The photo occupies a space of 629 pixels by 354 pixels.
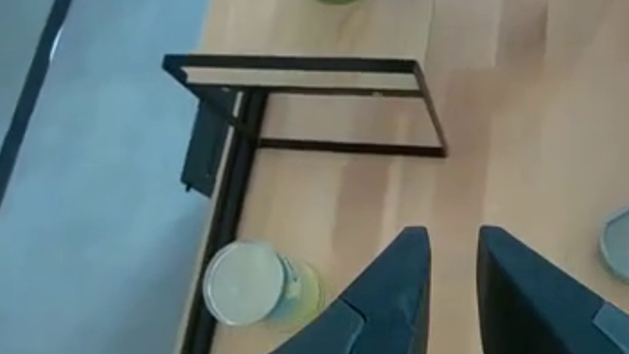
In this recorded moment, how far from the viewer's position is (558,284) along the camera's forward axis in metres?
0.076

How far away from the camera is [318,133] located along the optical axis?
1.992 feet

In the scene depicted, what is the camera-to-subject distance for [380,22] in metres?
0.454

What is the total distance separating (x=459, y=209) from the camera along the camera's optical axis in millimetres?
533

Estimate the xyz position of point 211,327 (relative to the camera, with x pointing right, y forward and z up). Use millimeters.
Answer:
(-95, 574, -142)

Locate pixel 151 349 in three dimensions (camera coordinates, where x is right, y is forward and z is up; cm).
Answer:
(-39.6, 153.2, -42.7)

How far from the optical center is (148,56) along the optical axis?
1.839m

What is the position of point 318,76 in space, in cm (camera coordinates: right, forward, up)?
(0.4, 43.0, 7.4)

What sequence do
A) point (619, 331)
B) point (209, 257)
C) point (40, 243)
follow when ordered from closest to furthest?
point (619, 331) → point (209, 257) → point (40, 243)

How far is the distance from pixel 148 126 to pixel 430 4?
4.684 feet

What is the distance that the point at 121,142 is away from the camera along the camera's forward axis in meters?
1.770

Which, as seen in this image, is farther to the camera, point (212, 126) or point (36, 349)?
point (36, 349)

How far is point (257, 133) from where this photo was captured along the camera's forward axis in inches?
24.74

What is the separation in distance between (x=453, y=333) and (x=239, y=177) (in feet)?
0.859

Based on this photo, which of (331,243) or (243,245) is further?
(331,243)

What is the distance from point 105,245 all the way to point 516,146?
1.386m

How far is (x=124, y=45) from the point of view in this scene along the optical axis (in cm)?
188.9

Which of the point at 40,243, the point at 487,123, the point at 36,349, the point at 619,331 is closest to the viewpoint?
the point at 619,331

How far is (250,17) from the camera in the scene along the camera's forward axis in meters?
0.499

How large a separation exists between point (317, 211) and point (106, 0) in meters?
1.665

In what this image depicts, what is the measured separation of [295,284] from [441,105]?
0.228 m

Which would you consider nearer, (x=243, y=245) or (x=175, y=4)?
(x=243, y=245)

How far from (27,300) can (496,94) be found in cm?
154.5
